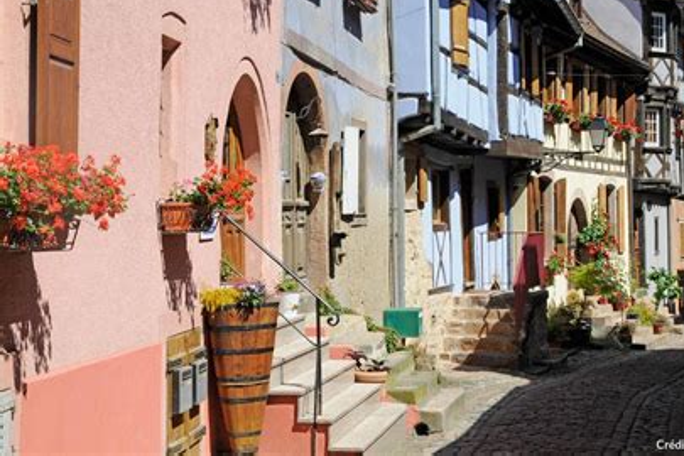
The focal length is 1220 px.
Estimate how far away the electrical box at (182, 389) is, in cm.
746.9
